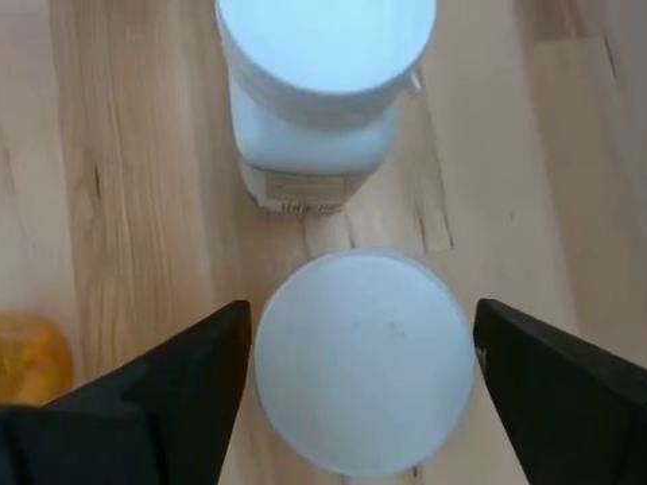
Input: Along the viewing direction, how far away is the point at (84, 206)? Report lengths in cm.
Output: Looks like 14.8 centimeters.
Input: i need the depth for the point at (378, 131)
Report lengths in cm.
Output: Looks like 9.3 centimeters.
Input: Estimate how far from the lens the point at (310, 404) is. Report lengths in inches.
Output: It's roughly 3.8 inches from the lens.
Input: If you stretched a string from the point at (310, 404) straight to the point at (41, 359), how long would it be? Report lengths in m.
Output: Approximately 0.085 meters.
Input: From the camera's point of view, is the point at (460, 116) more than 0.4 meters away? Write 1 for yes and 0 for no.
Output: 0
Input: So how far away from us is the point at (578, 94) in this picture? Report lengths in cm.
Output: I'd estimate 17.9 centimeters.
